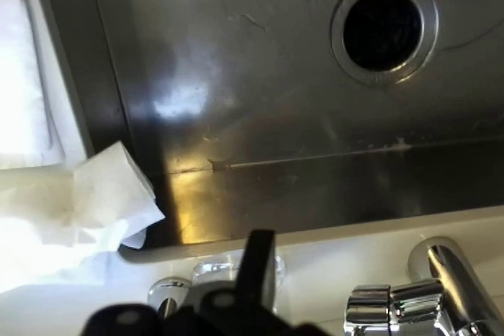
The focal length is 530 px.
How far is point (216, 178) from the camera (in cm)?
60.2
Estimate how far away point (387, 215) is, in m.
0.535
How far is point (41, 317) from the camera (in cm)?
46.6
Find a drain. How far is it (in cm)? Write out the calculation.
Position in the image: (385, 19)
Opposite edges: (331, 30), (437, 30)
Apparent span = 437 - 331 = 106 px
Real span ≈ 11.6 cm
Depth = focal length × real span / apparent span = 530 × 11.6 / 106 = 58.0 cm
